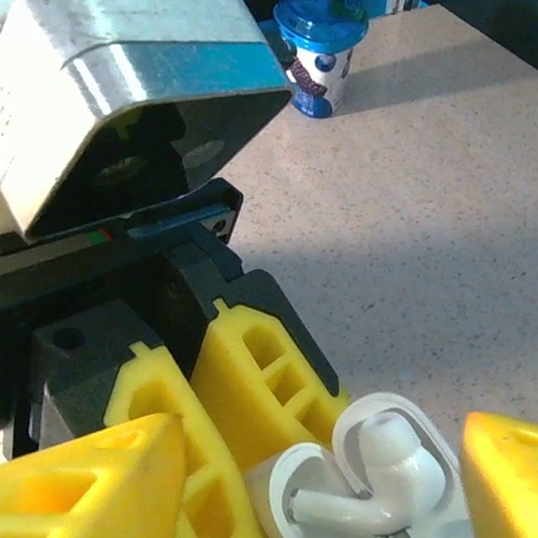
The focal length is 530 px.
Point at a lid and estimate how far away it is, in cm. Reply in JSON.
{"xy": [323, 20], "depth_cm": 52.1}
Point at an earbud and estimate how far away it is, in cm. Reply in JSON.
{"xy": [408, 480], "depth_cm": 10.6}
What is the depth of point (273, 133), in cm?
56.1
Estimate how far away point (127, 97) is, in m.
0.067
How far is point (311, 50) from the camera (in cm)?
51.2
